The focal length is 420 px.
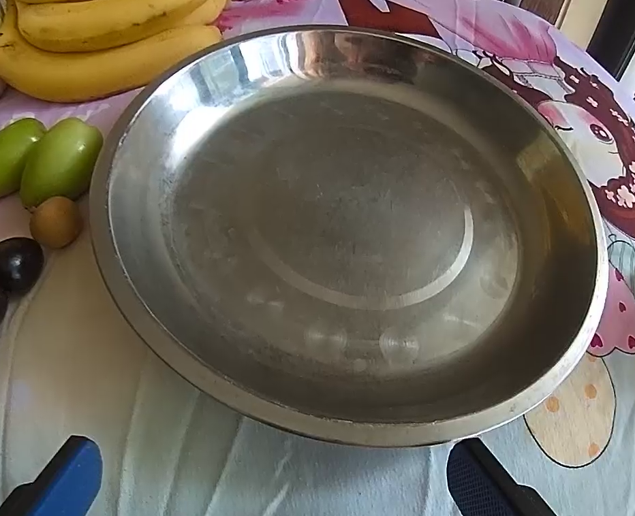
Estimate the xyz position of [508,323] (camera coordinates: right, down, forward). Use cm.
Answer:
(9.4, 2.9, 18.8)

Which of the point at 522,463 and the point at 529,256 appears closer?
the point at 522,463

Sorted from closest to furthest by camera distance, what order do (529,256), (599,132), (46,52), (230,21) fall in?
1. (529,256)
2. (46,52)
3. (599,132)
4. (230,21)

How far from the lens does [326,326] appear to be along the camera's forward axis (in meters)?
0.186

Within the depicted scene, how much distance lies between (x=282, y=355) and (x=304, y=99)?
17.3 cm

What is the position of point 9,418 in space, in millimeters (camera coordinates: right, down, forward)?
(-141, 70, 143)

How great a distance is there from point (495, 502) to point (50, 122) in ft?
1.093

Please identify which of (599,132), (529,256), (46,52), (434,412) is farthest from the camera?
(599,132)

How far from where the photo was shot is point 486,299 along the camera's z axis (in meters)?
0.199

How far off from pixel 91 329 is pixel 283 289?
9.3cm

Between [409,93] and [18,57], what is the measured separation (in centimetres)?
28.0

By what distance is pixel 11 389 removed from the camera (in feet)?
0.496

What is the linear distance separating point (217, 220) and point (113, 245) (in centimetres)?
6.8

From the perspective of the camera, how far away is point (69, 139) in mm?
194

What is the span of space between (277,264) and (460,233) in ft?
0.326

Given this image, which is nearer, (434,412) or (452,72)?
(434,412)

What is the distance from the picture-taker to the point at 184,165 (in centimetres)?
22.5

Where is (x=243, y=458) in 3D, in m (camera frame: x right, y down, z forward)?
(-0.028, 0.078, 0.149)

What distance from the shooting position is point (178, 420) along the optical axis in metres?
0.155

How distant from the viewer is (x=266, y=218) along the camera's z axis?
0.217 m

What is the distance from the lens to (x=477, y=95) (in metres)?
0.243

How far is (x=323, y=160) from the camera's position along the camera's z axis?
24.3 cm

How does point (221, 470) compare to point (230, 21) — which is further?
point (230, 21)
